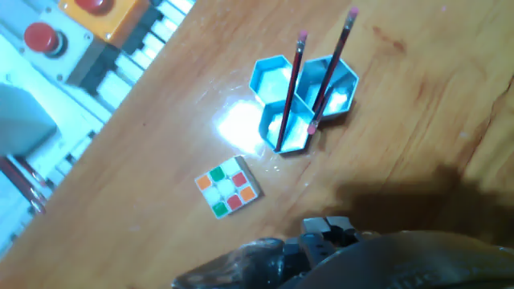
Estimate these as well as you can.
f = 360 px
What's the colour cube's width? Round it.
Answer:
6 cm.
